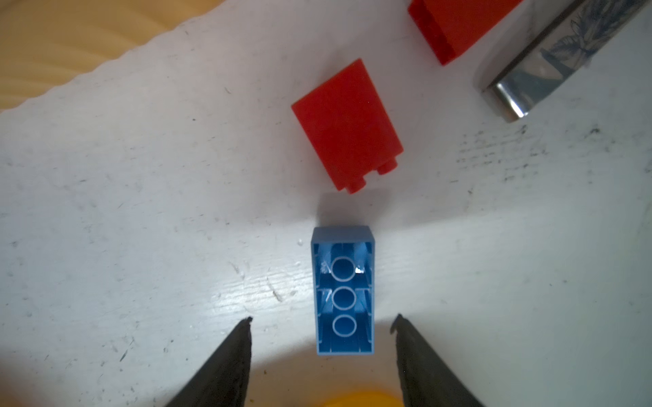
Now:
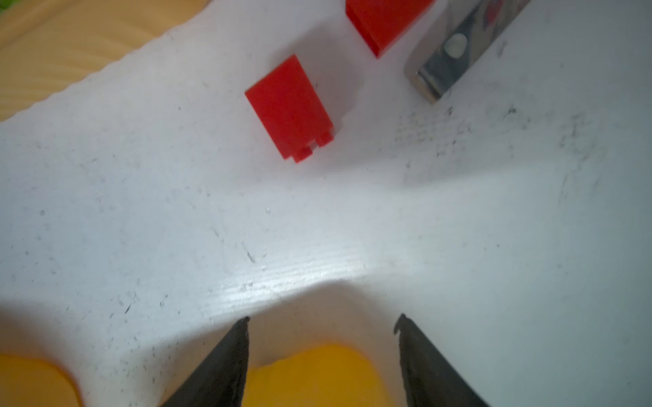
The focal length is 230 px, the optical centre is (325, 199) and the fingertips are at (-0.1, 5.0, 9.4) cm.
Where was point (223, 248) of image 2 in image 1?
[244, 285]
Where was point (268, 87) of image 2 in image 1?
[322, 99]
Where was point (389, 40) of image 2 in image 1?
[468, 44]
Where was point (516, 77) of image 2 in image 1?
[604, 92]
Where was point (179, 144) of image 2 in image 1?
[192, 164]
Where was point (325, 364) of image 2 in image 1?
out of view
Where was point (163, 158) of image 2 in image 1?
[171, 179]
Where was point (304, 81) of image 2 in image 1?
[370, 93]
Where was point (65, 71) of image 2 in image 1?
[43, 72]
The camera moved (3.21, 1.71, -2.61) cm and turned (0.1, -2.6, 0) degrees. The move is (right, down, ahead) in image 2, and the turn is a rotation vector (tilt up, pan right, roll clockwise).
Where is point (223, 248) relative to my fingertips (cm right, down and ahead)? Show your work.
Same point in image 1: (244, 285)
Lens distortion: small
Without the rotation = (244, 285) rotated by (-0.1, 2.6, 0) degrees = (256, 284)
Parallax in y = 284 - 248 = 36 px
Pixels from centre = 284 - 199 = 85 px
Depth = (focal length * move down - pixels from centre * move ahead) / parallax = (230 * 1.71 - 85 * (-2.61)) / 36 = (393.3 - (-221.85)) / 36 = 615.15 / 36 = 17.1 cm
Right of the camera: about -7.5 cm
Down from the camera: about 3.4 cm
Offset = (right, down, depth) - fingertips = (-7.5, 3.4, 17.1) - (-0.1, 5.0, 9.4) = (-7.4, -1.6, 7.7) cm
Between the fingers? no
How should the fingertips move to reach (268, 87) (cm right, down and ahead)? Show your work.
Same point in image 1: (322, 99)
Lens distortion: small
Without the rotation = (322, 99) rotated by (-0.1, 2.6, 0) degrees = (332, 99)
Parallax in x = 332 - 268 = 64 px
Pixels from centre = 332 - 325 = 7 px
Depth = (focal length * move right - pixels from centre * move ahead) / parallax = (230 * 3.21 - 7 * (-2.61)) / 64 = (738.3 - (-18.27)) / 64 = 756.57 / 64 = 11.8 cm
Right of the camera: about -2.9 cm
Down from the camera: about -5.4 cm
Offset = (right, down, depth) - fingertips = (-2.9, -5.4, 11.8) - (-0.1, 5.0, 9.4) = (-2.8, -10.4, 2.4) cm
Between the fingers? no
